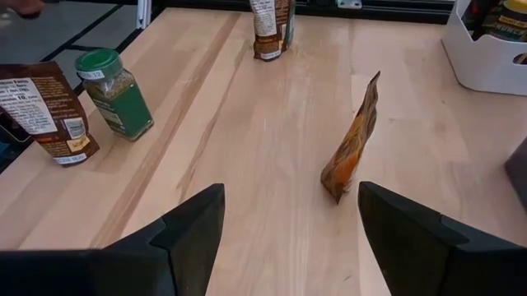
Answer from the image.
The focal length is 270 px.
To point right at the green-lidded jar at (109, 81), I need to shift 17.9 centimetres left and 2.4 centimetres up.
The distance from the fingertips to the packet at (39, 99) is 30.6 centimetres.
